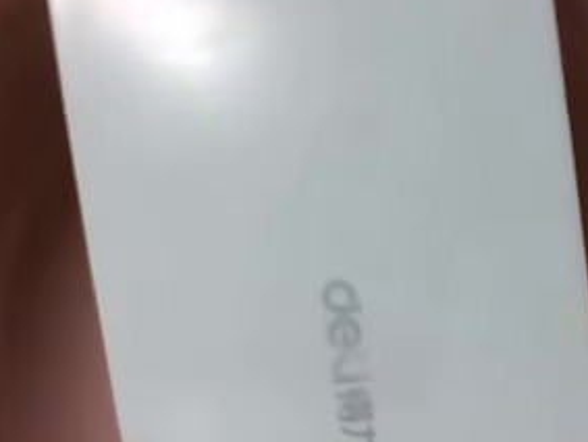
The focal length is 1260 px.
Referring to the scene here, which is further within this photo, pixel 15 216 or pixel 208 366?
pixel 15 216

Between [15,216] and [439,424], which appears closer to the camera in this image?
[439,424]

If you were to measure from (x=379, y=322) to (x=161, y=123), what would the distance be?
3.7cm

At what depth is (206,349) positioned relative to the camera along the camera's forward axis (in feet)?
0.525

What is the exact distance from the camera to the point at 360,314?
158mm

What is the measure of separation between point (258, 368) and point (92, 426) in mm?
52

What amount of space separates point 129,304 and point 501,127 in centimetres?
5.1

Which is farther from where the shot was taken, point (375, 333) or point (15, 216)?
point (15, 216)

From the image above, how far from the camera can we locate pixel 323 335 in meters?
0.159

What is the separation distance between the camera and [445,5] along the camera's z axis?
0.155 meters

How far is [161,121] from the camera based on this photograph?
158mm

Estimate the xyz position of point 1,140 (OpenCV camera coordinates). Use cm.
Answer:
(-4.3, -1.2, 19.2)

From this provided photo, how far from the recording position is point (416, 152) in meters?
0.156

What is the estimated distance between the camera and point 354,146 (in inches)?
6.16

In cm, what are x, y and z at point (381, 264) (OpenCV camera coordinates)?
(1.1, 0.5, 15.8)

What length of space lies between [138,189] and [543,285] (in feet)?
0.171

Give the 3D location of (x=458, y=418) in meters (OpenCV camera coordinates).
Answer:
(0.021, 0.025, 0.159)

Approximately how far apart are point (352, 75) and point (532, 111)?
0.023 metres

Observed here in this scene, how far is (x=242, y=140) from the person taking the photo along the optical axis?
15.7 centimetres

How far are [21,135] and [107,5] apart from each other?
1.70 inches

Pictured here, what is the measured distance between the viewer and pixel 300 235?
158 mm
